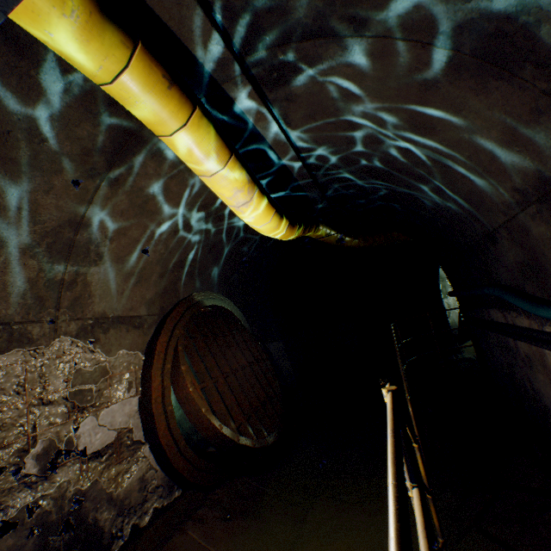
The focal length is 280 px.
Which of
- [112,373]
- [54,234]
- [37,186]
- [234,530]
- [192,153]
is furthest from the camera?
[234,530]

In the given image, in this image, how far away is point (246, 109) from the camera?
2.59 meters

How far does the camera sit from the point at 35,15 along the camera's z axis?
51.4 inches

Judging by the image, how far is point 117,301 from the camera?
138 inches

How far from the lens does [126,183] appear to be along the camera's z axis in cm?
297

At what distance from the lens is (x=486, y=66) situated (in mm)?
1580

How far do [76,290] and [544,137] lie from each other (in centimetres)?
415

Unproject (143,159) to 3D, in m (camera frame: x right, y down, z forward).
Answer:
(-1.39, -1.22, 2.89)

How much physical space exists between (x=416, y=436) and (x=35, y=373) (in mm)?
4017

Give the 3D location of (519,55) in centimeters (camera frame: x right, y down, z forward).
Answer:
(124, -112, 140)

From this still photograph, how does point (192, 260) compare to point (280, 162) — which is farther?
point (192, 260)

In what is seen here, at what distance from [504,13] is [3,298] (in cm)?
397

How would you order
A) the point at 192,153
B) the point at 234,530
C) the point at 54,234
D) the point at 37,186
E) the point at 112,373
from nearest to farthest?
the point at 192,153, the point at 37,186, the point at 54,234, the point at 112,373, the point at 234,530

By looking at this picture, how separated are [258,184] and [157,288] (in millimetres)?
2256

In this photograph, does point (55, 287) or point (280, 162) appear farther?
point (280, 162)

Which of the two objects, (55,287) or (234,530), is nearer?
(55,287)

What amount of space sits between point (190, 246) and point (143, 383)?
2.06 m

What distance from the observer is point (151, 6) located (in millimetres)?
1665

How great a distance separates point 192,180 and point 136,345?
2.32 metres

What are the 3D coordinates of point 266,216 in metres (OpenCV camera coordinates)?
(-0.10, -0.68, 3.16)

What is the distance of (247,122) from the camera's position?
2.76 m

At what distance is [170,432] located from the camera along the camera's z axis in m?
3.62

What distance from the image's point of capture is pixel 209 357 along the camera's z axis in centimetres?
448
